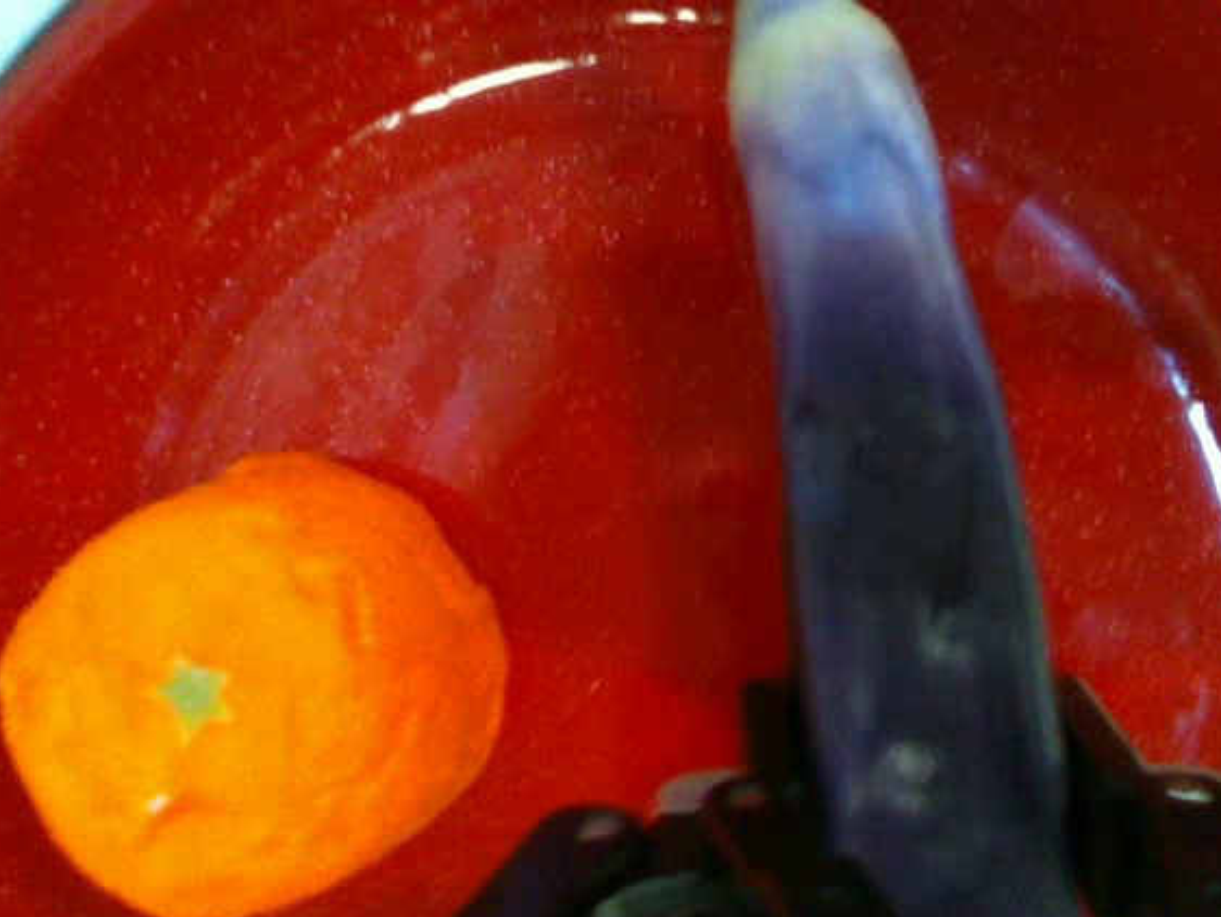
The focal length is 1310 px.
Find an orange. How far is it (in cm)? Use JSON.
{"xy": [250, 685], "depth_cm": 16.7}
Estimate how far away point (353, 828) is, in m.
0.173
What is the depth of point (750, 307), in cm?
21.2
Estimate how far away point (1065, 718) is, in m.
0.159
